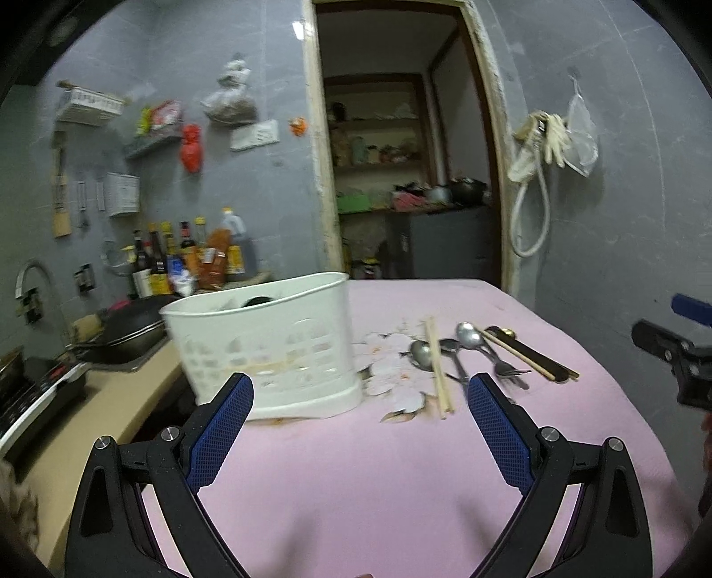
[INFO] point [587, 307] observed depth: 67.3 centimeters
[INFO] estimated depth of point [430, 515]: 13.3 centimeters
[INFO] Euclidean distance point [505, 355] to point [430, 515]: 22.4 centimeters
